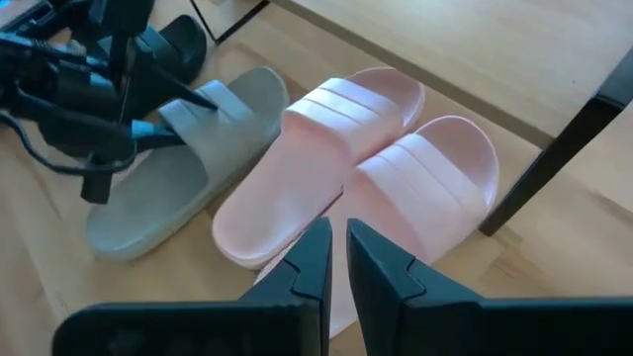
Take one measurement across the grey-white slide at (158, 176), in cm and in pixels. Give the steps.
True size: about 26.2 cm
Edges: (87, 234), (280, 78)
Apparent size = sqrt((280 - 87)^2 + (234 - 78)^2) = 248 px
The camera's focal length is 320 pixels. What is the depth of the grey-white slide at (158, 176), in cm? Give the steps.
Depth = focal length * true size / apparent size = 320 * 26.2 / 248 = 33.8 cm
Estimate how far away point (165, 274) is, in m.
0.313
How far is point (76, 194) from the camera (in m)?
0.379
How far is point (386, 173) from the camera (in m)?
0.248
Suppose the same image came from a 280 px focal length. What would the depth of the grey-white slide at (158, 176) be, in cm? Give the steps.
Depth = focal length * true size / apparent size = 280 * 26.2 / 248 = 29.6 cm
